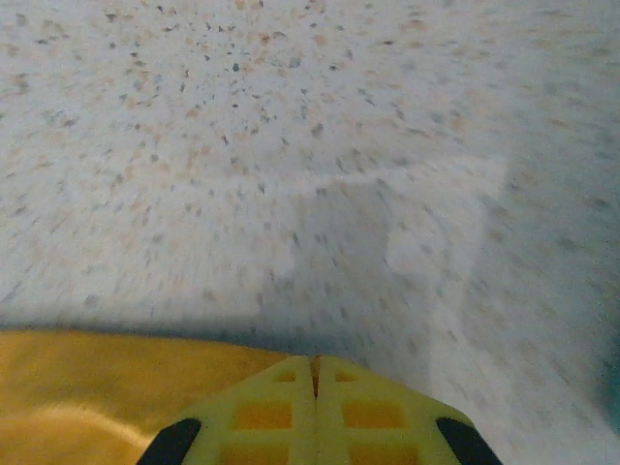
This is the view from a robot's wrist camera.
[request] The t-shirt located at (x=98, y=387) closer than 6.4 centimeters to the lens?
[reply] no
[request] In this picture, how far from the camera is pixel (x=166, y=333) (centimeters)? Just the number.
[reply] 12.1
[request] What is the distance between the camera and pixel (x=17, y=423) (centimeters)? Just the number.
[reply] 11.9
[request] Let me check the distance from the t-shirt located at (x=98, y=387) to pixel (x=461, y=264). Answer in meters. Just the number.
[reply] 0.116
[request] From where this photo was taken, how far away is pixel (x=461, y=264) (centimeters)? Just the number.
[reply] 11.3
